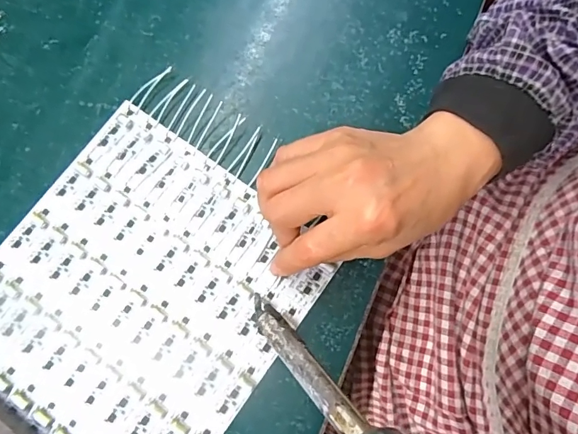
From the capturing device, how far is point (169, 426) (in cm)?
26.7

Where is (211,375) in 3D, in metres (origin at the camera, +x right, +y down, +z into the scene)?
(-0.050, 0.102, 0.277)

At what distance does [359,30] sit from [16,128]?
0.887 feet

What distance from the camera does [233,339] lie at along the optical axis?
283mm

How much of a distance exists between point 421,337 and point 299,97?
22.0 cm

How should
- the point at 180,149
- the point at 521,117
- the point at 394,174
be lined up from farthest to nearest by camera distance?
the point at 180,149
the point at 521,117
the point at 394,174

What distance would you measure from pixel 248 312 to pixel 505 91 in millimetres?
209

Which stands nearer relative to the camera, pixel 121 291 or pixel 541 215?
pixel 121 291

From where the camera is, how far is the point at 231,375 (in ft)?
0.906

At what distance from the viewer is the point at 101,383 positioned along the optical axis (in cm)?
27.2

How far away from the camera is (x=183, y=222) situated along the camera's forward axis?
299mm

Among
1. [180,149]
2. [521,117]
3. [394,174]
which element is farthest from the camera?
[180,149]

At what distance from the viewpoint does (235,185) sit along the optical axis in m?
0.308

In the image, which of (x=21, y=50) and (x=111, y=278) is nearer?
(x=111, y=278)

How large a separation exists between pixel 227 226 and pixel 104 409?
0.464 feet

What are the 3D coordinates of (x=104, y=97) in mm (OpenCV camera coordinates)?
(-140, -90, 323)

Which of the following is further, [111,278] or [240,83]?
[240,83]

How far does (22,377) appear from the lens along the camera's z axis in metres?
0.270

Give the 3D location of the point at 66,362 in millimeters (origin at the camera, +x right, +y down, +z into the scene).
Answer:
(-146, 95, 274)

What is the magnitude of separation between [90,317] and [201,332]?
75 millimetres

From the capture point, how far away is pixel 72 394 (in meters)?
0.270

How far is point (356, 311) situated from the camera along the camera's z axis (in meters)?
0.292

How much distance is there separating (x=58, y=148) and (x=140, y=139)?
6.2cm
